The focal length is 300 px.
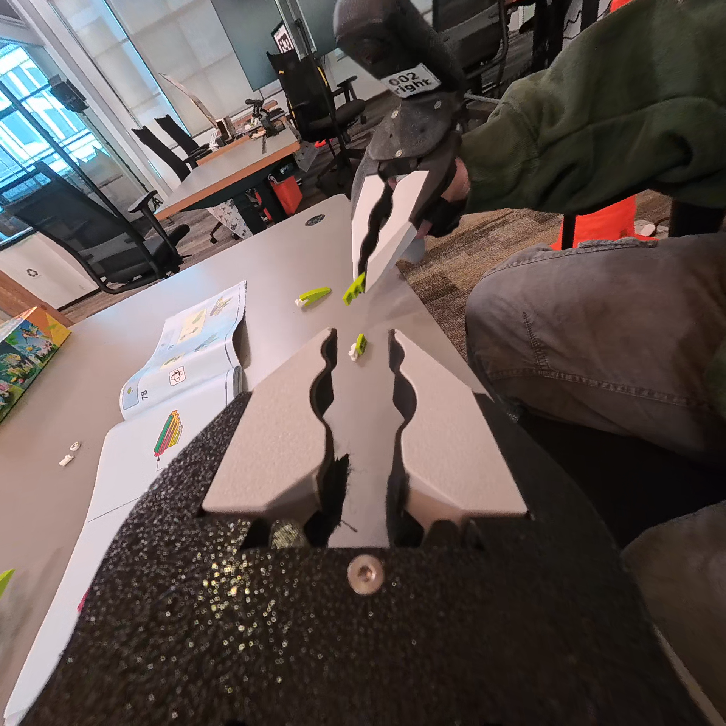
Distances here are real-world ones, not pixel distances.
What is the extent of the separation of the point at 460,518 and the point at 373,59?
0.276 meters

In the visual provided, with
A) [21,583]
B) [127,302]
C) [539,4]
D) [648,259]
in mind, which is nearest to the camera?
[21,583]

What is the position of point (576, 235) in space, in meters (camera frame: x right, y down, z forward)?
(0.720, -0.428, 1.025)

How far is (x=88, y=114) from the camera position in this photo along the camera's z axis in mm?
4816

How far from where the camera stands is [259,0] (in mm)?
3793

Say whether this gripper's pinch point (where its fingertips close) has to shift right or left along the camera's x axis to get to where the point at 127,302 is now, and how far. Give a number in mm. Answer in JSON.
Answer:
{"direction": "left", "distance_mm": 428}

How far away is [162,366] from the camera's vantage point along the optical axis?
314 mm

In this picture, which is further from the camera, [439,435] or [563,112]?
[563,112]

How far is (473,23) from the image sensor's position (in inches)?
76.14

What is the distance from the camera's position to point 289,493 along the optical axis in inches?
2.60

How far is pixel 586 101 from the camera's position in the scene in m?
0.250

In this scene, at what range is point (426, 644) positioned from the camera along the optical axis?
0.043 metres

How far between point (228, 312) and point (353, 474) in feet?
0.937

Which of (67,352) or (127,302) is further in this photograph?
(127,302)

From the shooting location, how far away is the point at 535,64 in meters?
2.411

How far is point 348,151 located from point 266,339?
3.016 m

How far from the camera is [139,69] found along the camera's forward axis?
496.5cm

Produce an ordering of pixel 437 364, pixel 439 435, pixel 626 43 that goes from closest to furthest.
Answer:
pixel 439 435, pixel 437 364, pixel 626 43

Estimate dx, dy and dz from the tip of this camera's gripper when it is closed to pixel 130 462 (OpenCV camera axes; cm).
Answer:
(-18.6, 9.5, 9.2)

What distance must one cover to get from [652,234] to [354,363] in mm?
1424

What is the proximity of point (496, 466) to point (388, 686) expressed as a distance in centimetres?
4.7

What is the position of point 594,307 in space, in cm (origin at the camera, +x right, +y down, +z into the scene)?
(22.5, -5.4, 29.6)

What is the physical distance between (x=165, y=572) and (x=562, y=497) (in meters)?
0.079

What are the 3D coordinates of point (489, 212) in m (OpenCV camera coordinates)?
(0.688, -0.815, 1.651)

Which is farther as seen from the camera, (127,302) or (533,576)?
(127,302)

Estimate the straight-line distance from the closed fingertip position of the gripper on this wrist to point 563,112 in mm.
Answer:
279

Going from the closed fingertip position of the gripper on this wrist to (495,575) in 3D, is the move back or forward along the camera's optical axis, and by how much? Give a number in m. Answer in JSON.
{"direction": "back", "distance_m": 0.103}
